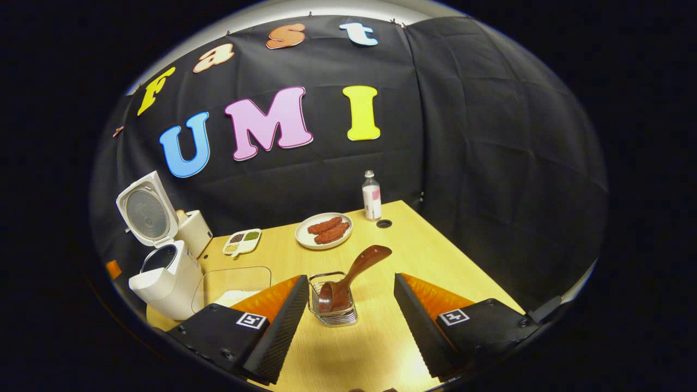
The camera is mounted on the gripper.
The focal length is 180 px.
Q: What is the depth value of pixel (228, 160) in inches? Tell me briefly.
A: About 23.6 inches from the camera.
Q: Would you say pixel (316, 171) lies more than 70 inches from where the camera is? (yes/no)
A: no
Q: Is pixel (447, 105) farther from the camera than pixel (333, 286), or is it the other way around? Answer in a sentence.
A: Pixel (447, 105) sits farther back.
